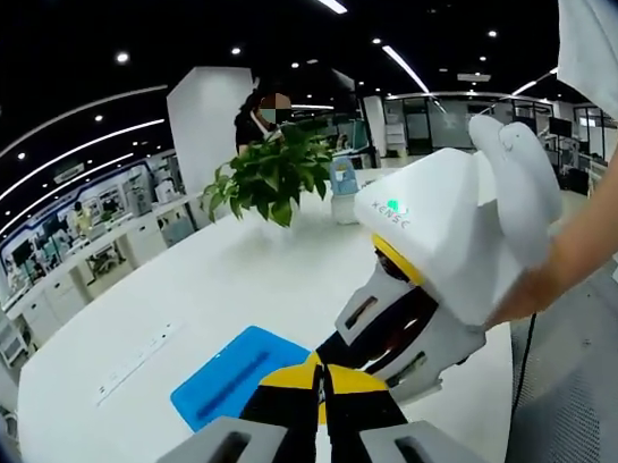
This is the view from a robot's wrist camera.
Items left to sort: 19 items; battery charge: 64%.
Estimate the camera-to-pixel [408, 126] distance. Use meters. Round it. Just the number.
5.20
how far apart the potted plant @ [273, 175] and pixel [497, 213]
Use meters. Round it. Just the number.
0.54
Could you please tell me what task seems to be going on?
Possibly handling items on a table with grippers.
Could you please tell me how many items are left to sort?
There are 19 items left to sort.
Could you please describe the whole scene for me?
A white table in a bright, open lab or office holds a leafy green plant, a flat blue object and a white strip that looks like a ruler. A hand-held or robotic gripper with black and yellow fingers is in the foreground, and another white device with yellow parts is beside it, near a person's arm. Behind the table are workbenches, ceiling lights and someone standing beyond the plant.
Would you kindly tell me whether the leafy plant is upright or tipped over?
The leafy plant is upright.
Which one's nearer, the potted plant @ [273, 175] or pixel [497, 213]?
pixel [497, 213]
